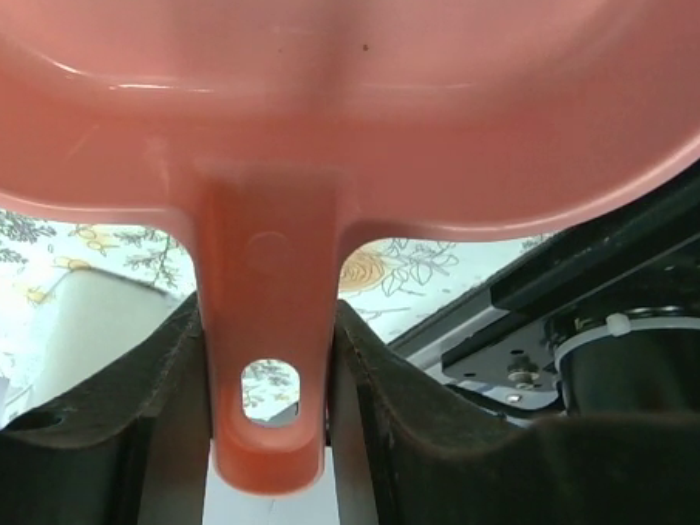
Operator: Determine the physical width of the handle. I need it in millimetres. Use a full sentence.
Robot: The real width of the handle is roughly 24 mm.
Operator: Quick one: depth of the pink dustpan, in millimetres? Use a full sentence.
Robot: The pink dustpan has a depth from the camera of 121 mm.
